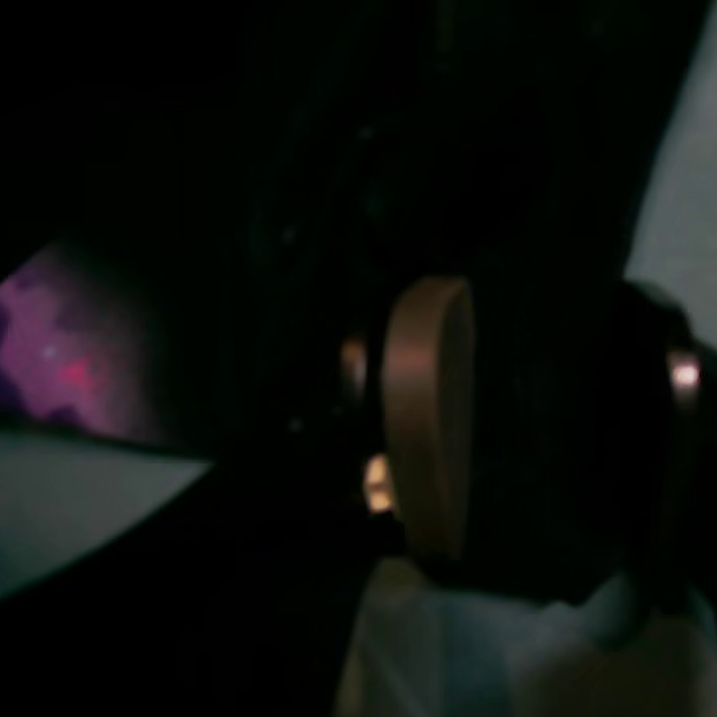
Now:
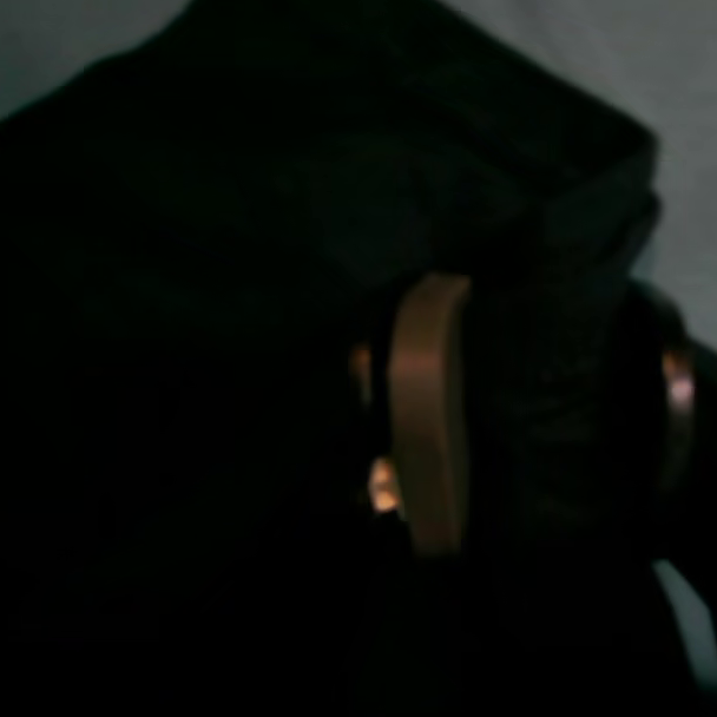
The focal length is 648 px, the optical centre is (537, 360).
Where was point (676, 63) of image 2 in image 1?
out of view
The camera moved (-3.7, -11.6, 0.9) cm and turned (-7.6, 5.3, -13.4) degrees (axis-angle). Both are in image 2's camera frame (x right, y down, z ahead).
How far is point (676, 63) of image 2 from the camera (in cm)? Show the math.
Same point in image 1: out of view, so can't triangulate
Depth by eye: about 10.7 cm
